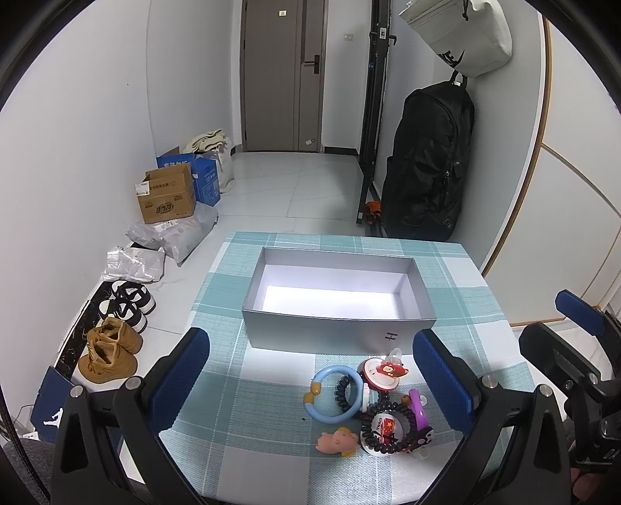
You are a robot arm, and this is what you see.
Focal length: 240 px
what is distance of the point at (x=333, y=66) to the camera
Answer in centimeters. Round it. 174 cm
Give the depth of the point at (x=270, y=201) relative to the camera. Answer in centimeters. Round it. 144 cm
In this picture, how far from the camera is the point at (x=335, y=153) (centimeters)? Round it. 237 cm
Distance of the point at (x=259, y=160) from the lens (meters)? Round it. 2.12 m
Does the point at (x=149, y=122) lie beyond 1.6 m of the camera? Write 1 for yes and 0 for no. 0
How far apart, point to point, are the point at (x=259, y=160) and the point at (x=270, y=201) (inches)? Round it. 37 in
